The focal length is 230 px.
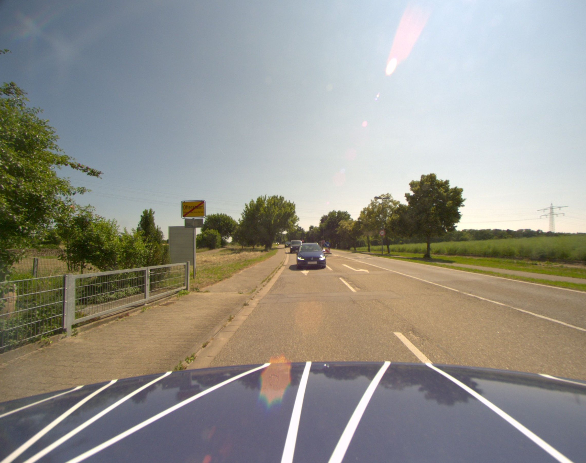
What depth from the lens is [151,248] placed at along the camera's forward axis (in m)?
7.41

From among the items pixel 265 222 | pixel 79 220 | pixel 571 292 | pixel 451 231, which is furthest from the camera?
pixel 265 222

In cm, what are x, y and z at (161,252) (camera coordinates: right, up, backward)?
(-422, -68, -780)

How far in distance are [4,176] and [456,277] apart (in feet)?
40.8

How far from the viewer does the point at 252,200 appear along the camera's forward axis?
181 ft

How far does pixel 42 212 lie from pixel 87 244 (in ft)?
9.56

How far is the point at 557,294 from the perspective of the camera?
599cm

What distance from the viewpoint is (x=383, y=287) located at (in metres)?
8.11

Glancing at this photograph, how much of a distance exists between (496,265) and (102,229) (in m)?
23.0

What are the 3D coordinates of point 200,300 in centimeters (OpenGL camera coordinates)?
(-269, -204, -690)

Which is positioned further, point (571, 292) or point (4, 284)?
point (571, 292)

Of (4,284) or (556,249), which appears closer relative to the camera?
(4,284)

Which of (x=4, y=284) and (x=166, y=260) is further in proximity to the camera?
(x=166, y=260)

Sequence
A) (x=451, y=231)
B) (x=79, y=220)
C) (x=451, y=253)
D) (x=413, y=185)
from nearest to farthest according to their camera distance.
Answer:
1. (x=79, y=220)
2. (x=451, y=231)
3. (x=413, y=185)
4. (x=451, y=253)

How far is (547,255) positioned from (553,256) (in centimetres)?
33

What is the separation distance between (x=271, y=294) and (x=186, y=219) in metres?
4.48

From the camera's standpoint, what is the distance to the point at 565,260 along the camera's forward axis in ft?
49.7

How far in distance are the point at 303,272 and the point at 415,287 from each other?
6.49 metres

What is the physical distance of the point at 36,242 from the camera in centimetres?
358

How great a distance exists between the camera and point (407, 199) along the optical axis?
83.9ft

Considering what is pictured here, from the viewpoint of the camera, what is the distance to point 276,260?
21791 mm

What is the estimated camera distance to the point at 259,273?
13.0 meters

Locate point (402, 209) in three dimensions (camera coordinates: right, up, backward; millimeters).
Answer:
(12275, 2425, -25442)
